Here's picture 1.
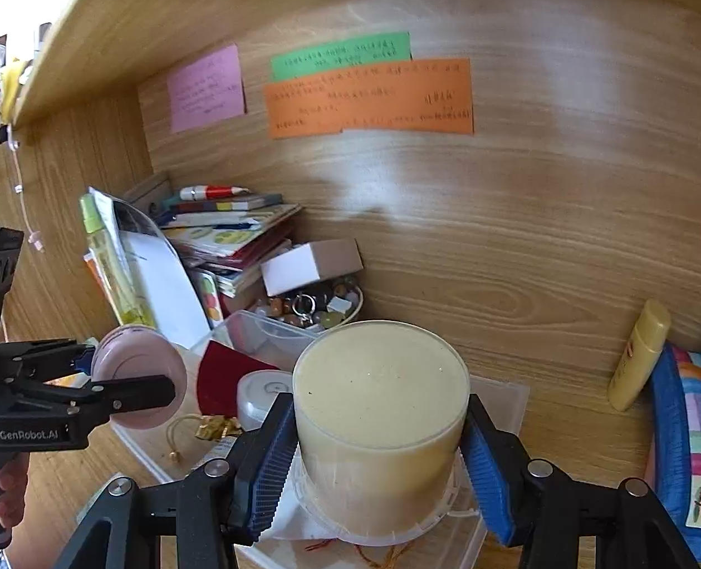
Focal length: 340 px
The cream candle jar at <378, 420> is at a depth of eight centimetres.
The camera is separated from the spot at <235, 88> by thirty-three centimetres.
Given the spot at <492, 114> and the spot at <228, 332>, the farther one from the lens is the spot at <228, 332>.
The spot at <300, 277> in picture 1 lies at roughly thirty-one centimetres from the camera.
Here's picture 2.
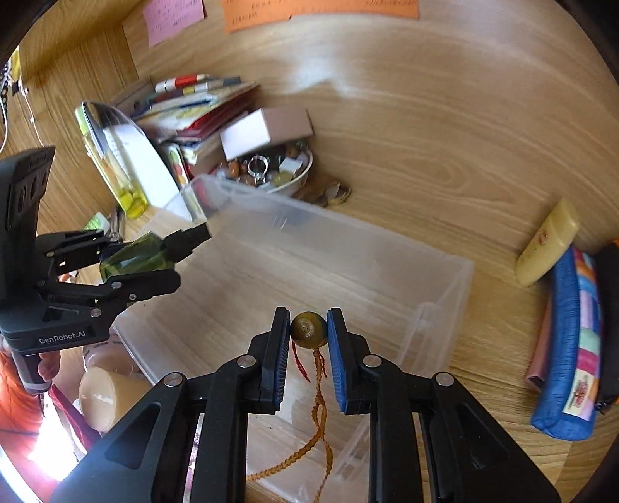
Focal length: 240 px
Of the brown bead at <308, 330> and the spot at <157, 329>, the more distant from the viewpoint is the spot at <157, 329>.
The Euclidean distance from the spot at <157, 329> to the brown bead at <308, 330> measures nineteen centimetres.
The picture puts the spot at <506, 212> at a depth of eighteen centimetres.
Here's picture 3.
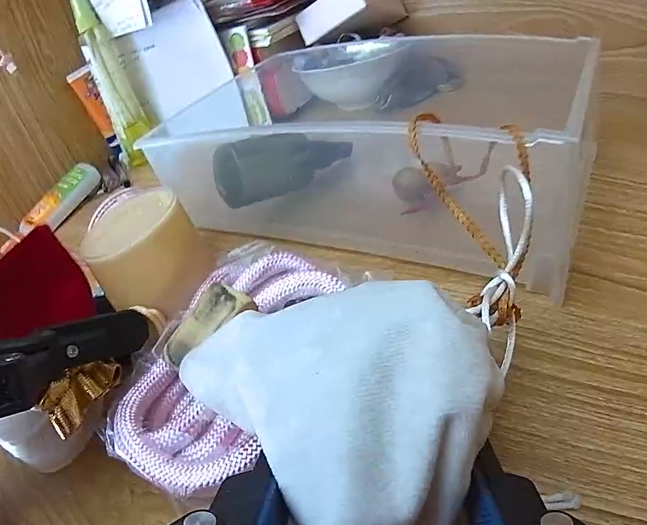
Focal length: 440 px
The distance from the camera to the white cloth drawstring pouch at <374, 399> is nine centimetres.
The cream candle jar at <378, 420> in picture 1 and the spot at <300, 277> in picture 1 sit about twenty-three centimetres from each other.
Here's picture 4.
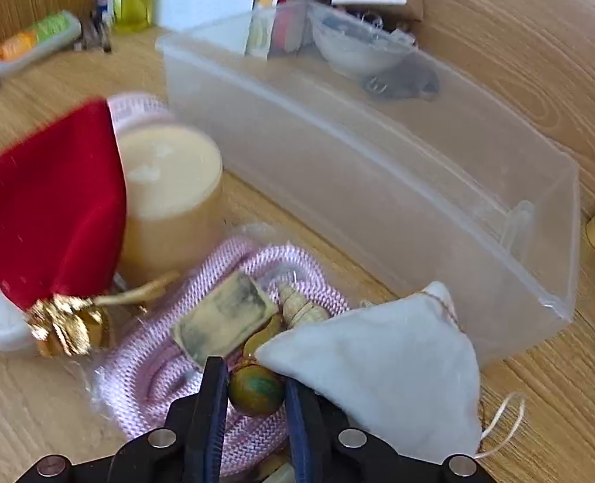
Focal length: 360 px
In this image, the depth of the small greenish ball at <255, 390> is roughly eleven centimetres.
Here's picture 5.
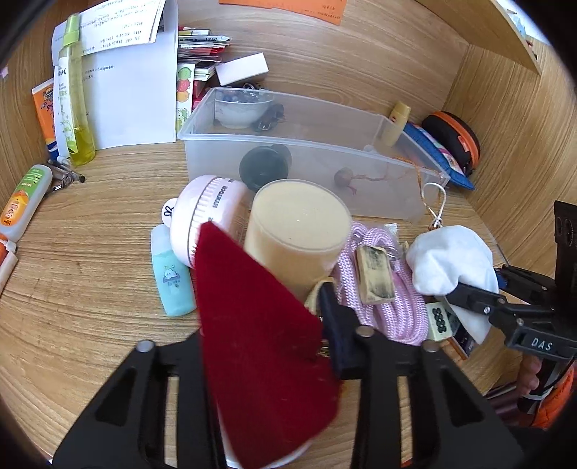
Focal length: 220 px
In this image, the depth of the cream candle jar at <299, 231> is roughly ten centimetres.
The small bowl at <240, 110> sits twenty-seven centimetres from the camera.
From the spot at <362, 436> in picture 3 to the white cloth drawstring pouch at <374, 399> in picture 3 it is one centimetre.
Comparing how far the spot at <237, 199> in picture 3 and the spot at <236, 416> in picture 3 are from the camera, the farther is the spot at <237, 199> in picture 3.
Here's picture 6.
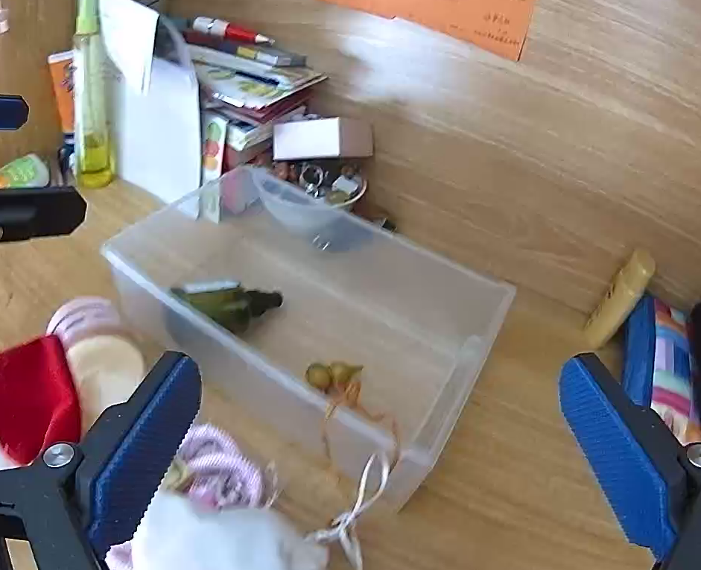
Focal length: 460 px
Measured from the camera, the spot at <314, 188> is forty-two centimetres away.
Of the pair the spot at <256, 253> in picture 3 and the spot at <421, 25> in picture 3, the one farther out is the spot at <421, 25> in picture 3.
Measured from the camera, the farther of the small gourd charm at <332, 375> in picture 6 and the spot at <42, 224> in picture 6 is the small gourd charm at <332, 375> in picture 6.
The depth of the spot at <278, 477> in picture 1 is eight centimetres.
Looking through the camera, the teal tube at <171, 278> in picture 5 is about thirteen centimetres away.
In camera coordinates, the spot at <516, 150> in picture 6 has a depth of thirty-nine centimetres.
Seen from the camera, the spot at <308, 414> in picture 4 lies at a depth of nine centimetres.
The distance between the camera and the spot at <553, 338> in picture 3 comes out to sixteen centimetres.
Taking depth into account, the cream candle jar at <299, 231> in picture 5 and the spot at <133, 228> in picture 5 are fifteen centimetres apart.
